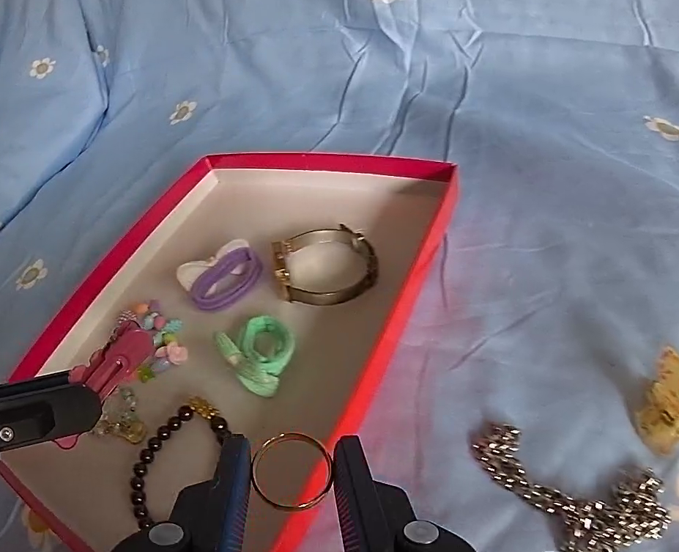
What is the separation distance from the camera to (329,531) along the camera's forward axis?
156 millimetres

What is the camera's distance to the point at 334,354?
0.223 meters

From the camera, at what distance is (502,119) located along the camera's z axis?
346 mm

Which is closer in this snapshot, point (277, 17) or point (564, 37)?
point (564, 37)

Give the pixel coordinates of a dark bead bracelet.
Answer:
[161,452]

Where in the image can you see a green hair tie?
(260,353)

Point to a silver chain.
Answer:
(568, 505)

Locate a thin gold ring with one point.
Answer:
(291, 472)

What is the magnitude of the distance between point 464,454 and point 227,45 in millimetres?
585

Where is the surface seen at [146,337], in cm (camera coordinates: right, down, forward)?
(-7.6, 2.3, 16.6)

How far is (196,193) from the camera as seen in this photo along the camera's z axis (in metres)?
0.360

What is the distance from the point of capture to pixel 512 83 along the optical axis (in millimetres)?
395

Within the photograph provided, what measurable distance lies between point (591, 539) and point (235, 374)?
7.36 inches

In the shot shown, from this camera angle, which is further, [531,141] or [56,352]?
[531,141]

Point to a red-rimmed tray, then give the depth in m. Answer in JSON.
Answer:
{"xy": [399, 328], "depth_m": 0.212}

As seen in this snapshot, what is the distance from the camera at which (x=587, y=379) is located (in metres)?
0.181

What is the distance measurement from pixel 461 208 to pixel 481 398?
5.97 inches

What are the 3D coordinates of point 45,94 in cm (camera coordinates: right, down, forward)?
(-50.4, -34.4, 63.0)

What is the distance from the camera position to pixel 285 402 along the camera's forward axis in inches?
8.22

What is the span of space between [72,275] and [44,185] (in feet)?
1.152

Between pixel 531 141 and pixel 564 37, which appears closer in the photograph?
pixel 531 141

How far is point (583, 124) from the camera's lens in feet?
1.064
